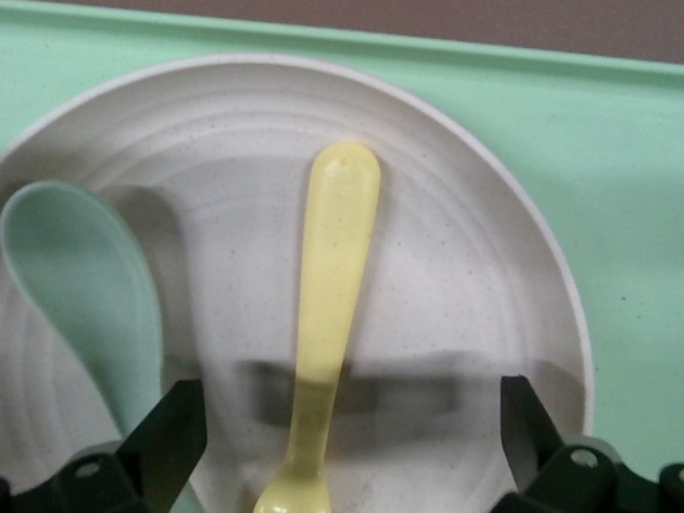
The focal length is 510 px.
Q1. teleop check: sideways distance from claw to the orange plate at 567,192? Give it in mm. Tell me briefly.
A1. No orange plate in view, so I can't say.

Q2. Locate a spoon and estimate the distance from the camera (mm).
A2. 79,279, 146 mm

